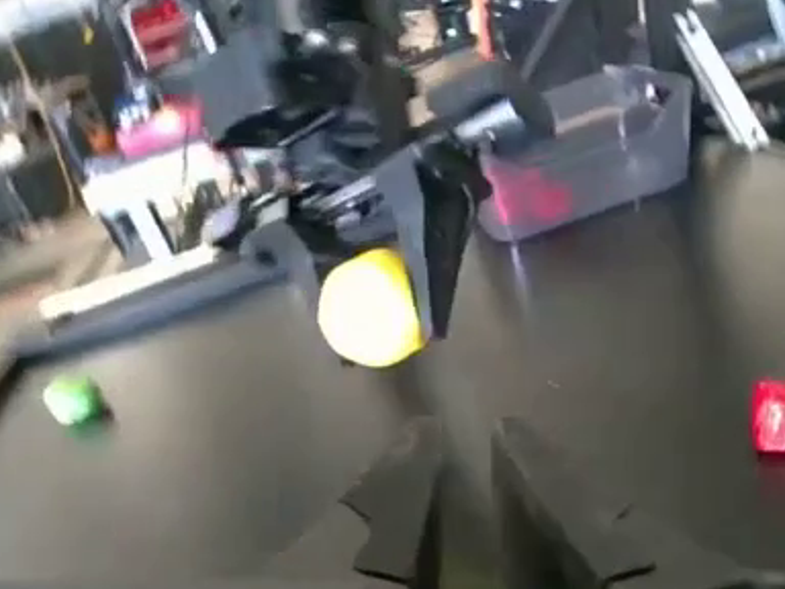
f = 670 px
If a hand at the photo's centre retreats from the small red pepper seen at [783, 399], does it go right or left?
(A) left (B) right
A
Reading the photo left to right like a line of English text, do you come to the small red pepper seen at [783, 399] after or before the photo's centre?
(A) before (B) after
B
